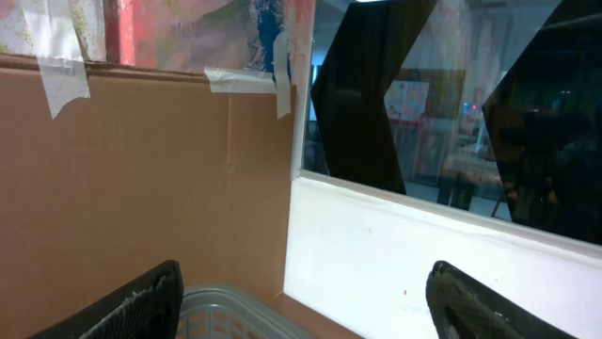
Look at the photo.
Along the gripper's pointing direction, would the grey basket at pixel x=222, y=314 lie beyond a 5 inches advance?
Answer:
Yes
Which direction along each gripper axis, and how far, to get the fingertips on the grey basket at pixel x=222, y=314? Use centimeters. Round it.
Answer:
left 13 / down 34 / forward 26
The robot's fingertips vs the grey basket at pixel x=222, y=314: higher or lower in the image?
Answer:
Higher
